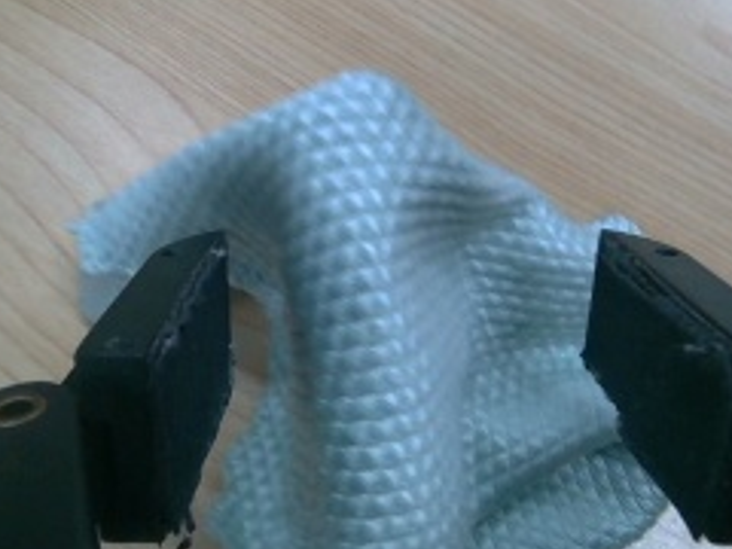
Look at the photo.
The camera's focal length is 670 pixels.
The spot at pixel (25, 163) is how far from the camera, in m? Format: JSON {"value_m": 0.152}
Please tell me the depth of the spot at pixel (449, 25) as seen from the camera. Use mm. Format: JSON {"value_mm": 169}
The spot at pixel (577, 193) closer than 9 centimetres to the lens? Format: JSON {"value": false}
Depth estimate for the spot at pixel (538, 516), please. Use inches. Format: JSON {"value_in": 4.0}
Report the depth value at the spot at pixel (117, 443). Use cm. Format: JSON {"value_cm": 6.8}
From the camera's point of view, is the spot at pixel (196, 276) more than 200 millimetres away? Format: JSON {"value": false}
